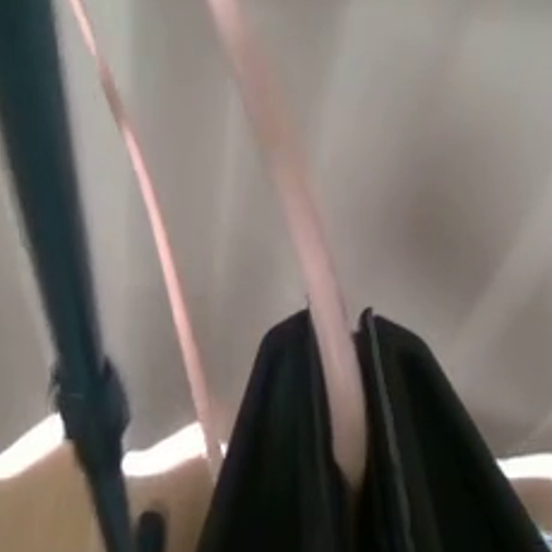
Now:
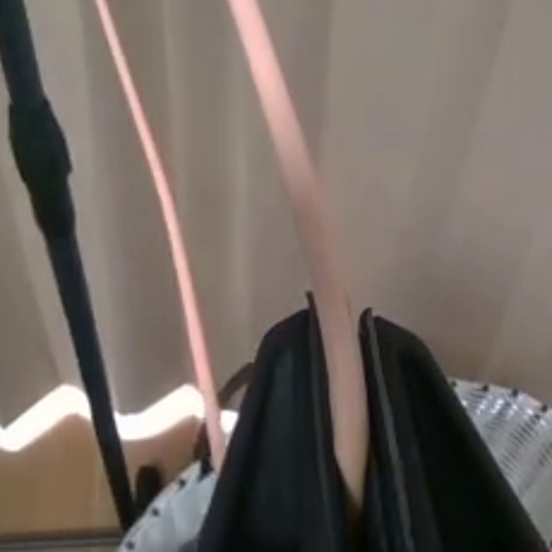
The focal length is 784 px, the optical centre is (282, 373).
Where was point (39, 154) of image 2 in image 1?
[95, 419]
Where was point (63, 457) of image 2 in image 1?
[58, 490]
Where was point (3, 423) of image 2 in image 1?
out of view
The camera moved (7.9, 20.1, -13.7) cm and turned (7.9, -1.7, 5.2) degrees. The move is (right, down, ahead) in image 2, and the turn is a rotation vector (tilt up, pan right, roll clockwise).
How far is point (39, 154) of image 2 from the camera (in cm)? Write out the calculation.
Match in image 1: (95, 419)
Lens distortion: small
Without the rotation = (95, 419) rotated by (-7.9, 1.7, -5.2) degrees = (126, 544)
Parallax in y = 544 - 154 = 390 px
Pixels from centre = 544 - 373 = 171 px
Depth = (focal length × move down - pixels from centre × move ahead) / parallax = (784 × 20.1 - 171 × (-13.7)) / 390 = (15758.4 - (-2342.7)) / 390 = 18101.1 / 390 = 46.4 cm
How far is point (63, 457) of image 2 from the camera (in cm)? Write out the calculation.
Match in image 1: (58, 490)
Lens distortion: small
Without the rotation = (58, 490) rotated by (-7.9, 1.7, -5.2) degrees = (93, 622)
Parallax in y = 622 - 457 = 165 px
Pixels from centre = 622 - 373 = 249 px
Depth = (focal length × move down - pixels from centre × move ahead) / parallax = (784 × 20.1 - 249 × (-13.7)) / 165 = (15758.4 - (-3411.3)) / 165 = 19169.7 / 165 = 116.2 cm
